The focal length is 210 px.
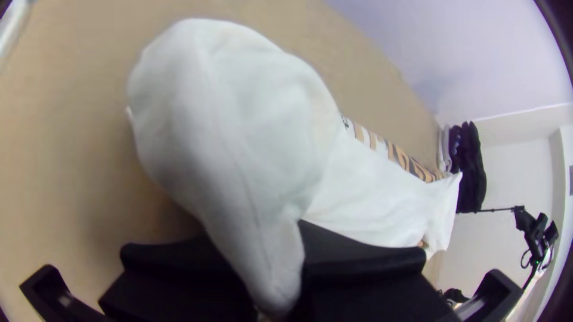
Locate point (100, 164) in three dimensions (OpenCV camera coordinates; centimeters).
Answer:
(-9.4, 0.0, 8.4)

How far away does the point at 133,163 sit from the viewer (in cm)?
9.6

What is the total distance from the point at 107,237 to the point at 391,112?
1.234 ft

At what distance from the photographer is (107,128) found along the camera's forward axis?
0.288ft

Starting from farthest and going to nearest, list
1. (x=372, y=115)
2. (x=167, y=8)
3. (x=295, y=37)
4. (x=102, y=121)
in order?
(x=372, y=115) → (x=295, y=37) → (x=167, y=8) → (x=102, y=121)

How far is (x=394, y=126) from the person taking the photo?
0.289m

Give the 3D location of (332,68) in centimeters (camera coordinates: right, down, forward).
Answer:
(6.8, -10.8, 20.7)

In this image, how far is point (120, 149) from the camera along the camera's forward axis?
0.092 metres

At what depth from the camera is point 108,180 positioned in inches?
3.40

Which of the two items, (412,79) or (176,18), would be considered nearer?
(176,18)

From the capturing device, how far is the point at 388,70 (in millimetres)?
323

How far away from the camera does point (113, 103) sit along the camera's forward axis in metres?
0.090

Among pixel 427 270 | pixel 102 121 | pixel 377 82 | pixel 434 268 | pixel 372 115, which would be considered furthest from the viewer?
pixel 434 268

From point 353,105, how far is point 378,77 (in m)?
0.120

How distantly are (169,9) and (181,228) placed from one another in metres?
0.159

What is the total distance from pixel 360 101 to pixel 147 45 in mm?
234

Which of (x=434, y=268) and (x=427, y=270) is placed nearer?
(x=427, y=270)

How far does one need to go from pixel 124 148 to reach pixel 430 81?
2.772 ft

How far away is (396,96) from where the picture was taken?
31.9 cm

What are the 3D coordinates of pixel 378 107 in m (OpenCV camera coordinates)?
(0.155, -0.084, 0.262)

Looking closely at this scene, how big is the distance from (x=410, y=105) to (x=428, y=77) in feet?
1.073

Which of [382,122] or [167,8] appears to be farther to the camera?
[382,122]

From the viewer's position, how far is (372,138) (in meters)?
0.231
